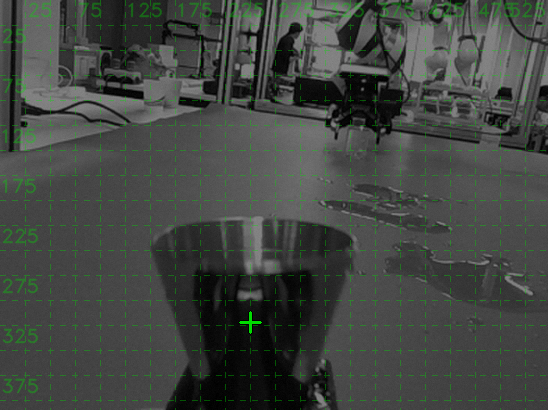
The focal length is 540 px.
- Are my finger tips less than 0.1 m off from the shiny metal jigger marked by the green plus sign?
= yes
